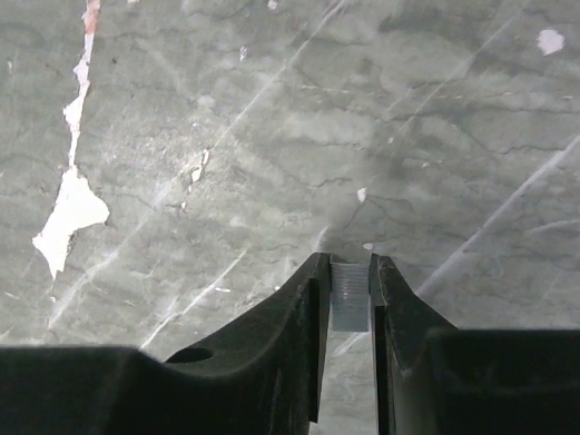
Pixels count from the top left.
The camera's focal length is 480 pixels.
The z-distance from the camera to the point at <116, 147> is 14.9 cm.
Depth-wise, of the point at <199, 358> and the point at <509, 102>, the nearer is the point at <199, 358>.
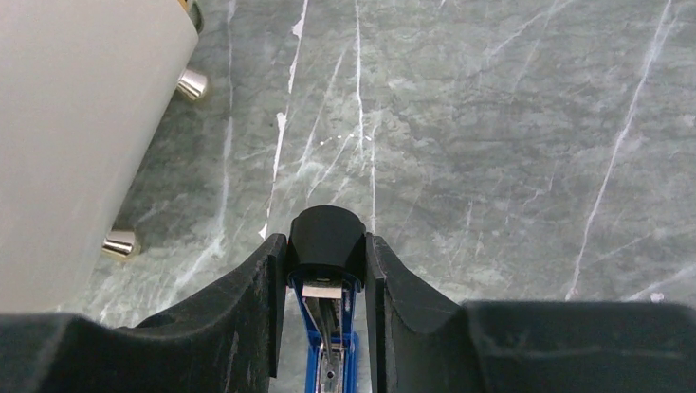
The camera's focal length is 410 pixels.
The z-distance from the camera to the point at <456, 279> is 27.4 cm.
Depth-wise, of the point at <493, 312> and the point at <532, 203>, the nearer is the point at <493, 312>.
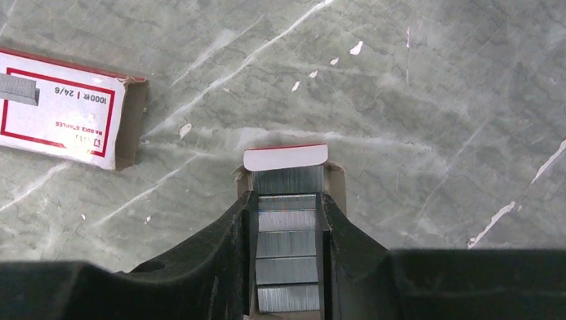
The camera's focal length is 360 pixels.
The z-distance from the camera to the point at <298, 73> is 15.3 cm.
